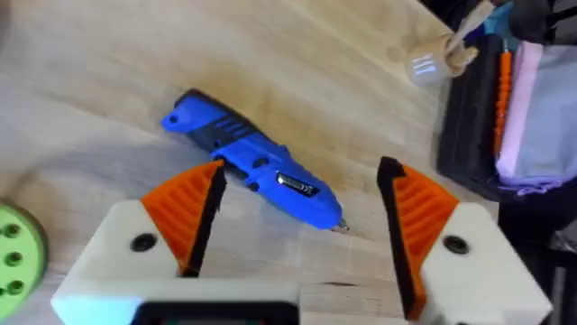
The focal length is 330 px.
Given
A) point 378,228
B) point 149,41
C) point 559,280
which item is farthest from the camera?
point 559,280

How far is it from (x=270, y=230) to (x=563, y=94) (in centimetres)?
43.3

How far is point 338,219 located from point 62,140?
0.867 ft

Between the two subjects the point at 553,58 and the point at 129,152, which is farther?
the point at 553,58

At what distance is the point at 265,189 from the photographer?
31.9 cm

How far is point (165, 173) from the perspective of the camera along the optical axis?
0.995 ft

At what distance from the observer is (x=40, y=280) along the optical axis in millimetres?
242

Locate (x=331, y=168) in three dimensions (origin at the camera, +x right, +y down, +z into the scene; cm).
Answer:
(4.8, 1.3, 41.0)

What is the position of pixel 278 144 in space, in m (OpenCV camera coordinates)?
(-0.015, -0.013, 0.334)

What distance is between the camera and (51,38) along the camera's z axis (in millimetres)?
262

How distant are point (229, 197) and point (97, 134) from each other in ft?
0.425

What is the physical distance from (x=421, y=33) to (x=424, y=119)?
0.139m

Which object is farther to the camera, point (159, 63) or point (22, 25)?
point (159, 63)

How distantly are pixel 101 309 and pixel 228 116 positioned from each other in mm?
219

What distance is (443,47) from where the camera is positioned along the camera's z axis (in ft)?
1.494

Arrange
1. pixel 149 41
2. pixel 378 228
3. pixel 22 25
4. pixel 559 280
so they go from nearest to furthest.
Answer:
pixel 22 25
pixel 149 41
pixel 378 228
pixel 559 280

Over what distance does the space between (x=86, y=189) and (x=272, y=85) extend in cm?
20.8

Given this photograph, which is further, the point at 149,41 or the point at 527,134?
the point at 527,134

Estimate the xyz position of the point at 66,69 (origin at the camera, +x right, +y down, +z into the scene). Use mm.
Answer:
(-183, -72, 266)

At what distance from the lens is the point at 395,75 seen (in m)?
0.487

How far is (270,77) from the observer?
370 millimetres

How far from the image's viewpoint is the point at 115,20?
28.7 centimetres

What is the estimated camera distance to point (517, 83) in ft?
1.606
